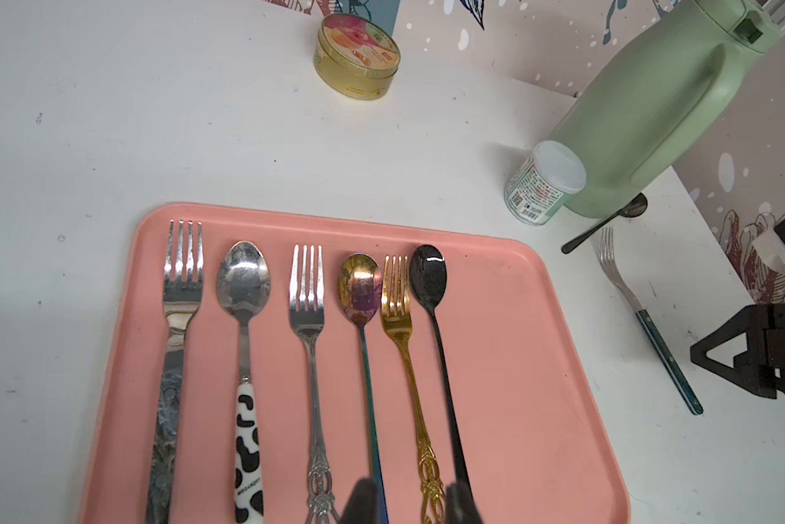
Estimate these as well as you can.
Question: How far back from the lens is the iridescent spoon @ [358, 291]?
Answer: Its depth is about 33.8 centimeters.

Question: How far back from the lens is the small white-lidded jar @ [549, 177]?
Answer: Its depth is about 45.4 centimeters.

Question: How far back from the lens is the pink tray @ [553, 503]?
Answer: Its depth is about 33.2 centimeters.

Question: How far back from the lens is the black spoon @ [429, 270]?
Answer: Its depth is about 37.5 centimeters.

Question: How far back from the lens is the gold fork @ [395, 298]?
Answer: Its depth is about 36.7 centimeters.

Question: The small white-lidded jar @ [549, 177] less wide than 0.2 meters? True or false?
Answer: True.

